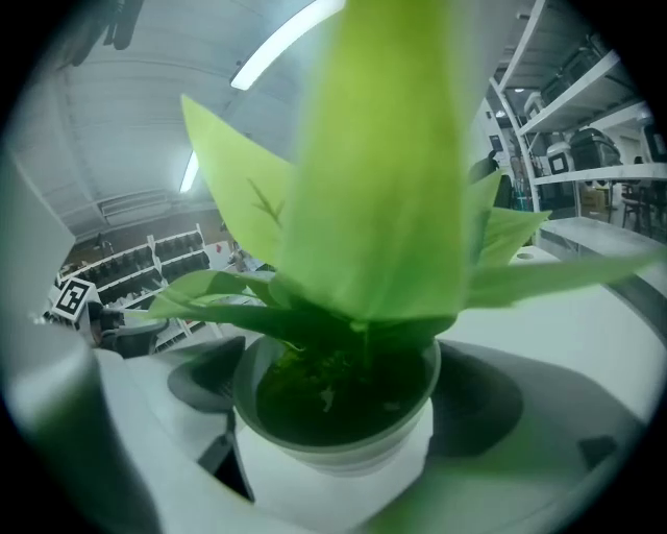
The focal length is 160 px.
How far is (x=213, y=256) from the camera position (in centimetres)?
276.9

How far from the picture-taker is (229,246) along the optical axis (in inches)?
123.77

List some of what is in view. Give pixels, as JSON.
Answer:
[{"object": "pale pot", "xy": [334, 438]}]
